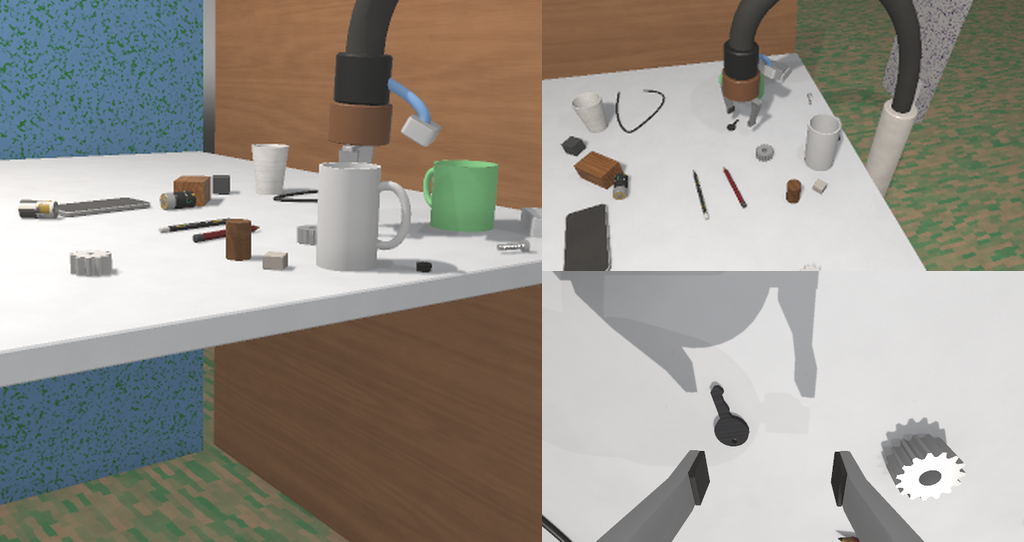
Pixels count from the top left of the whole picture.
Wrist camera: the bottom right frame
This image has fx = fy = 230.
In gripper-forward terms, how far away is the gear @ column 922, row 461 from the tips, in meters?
0.021 metres.

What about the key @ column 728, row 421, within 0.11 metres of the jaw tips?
Yes.

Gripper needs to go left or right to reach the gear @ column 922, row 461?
Right.

